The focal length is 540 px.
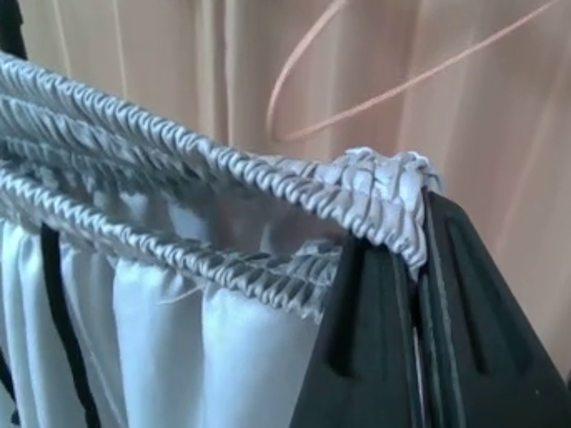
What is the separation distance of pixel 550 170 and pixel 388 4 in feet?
1.041

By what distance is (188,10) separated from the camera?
33.86 inches

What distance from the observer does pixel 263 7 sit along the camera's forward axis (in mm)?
806

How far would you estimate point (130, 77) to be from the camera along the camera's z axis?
3.257 ft

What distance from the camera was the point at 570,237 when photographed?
0.752 metres

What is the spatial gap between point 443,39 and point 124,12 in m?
0.522

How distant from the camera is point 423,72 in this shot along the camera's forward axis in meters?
0.736

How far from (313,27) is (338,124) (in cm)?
14.8

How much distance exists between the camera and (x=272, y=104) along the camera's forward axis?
2.886ft

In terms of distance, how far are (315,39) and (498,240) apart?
411 millimetres

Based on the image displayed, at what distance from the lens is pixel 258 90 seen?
889 millimetres

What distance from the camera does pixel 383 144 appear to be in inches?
32.75

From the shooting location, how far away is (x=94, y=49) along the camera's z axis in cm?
98.3

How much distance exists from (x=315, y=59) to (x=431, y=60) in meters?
0.176

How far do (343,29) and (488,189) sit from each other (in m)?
0.311

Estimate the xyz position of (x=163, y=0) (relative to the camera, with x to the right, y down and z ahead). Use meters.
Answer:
(-0.180, -0.323, 0.869)

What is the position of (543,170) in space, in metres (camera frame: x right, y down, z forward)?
(0.362, -0.062, 0.721)

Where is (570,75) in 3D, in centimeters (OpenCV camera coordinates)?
(35.8, -17.5, 64.3)
